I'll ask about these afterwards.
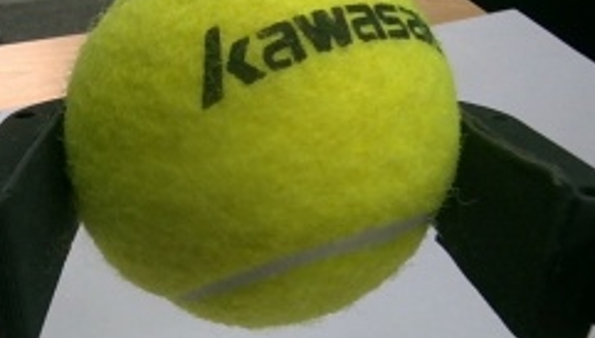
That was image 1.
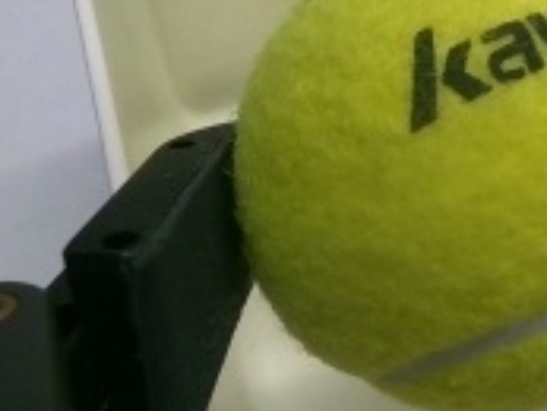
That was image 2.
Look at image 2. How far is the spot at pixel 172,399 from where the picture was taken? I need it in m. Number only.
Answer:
0.085
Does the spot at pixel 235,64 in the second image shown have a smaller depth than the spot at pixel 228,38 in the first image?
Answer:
no
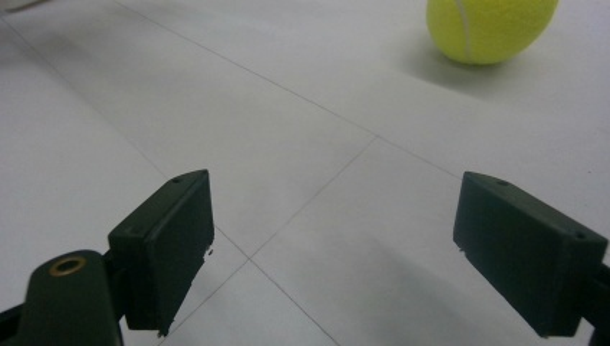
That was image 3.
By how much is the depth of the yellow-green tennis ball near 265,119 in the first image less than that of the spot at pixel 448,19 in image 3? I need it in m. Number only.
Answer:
0.099
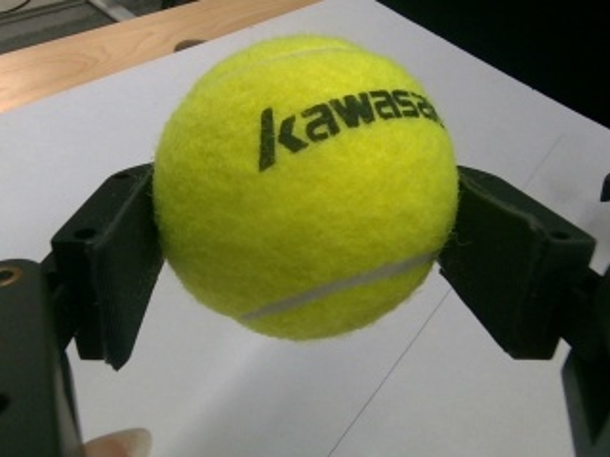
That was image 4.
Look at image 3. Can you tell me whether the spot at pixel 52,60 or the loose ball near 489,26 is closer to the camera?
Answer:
loose ball near 489,26
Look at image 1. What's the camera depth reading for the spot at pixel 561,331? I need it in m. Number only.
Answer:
0.089
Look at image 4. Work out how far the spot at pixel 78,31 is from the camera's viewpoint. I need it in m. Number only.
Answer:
1.504
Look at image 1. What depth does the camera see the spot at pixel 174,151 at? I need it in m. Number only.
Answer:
0.076
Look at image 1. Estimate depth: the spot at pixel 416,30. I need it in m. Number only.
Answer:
0.088
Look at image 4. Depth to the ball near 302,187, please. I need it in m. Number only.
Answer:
0.074
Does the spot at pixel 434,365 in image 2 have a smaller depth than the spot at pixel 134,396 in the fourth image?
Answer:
yes
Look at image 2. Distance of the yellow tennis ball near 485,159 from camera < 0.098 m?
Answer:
yes
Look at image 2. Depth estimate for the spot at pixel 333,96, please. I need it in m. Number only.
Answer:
0.080
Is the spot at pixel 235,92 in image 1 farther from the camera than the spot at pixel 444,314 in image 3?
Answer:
no
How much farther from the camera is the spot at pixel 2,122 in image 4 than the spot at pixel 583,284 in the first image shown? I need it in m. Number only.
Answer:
0.180
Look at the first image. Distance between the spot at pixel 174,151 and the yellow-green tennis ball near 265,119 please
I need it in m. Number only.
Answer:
0.014
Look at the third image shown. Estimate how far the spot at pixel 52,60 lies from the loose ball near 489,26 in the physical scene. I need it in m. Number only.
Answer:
0.326
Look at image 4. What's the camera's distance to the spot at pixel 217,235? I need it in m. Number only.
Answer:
0.080
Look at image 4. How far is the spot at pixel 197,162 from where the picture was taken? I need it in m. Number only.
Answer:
0.080
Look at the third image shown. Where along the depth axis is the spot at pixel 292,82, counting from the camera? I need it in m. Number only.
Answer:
0.207
